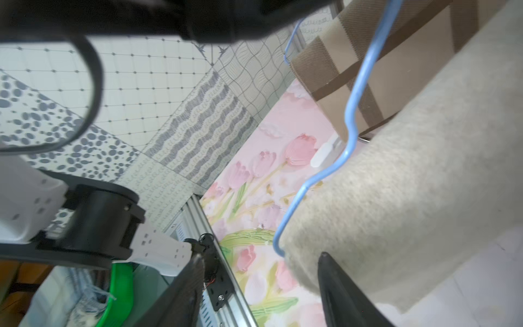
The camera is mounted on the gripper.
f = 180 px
Straight-line range from the fingertips to the brown checked cloth located at 434,26: 0.379 meters.
